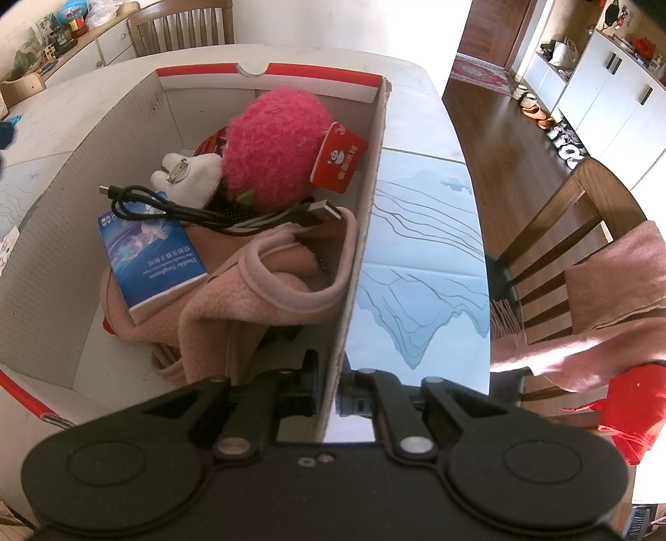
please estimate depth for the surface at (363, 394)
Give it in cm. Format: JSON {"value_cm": 9.1}
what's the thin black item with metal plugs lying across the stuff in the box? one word cable
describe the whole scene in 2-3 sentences An open box with red trim sits on a light marble-look table, holding a fuzzy pink plush, a black cable, a blue packet and some pink fabric. The black gripper is in the foreground at the bottom. Behind the table there are wooden chairs, a dark wood floor, white cabinets and a row of shoes.
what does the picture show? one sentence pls A black gripper at the edge of an open cardboard box of mixed items, sitting on a dining table in a home.
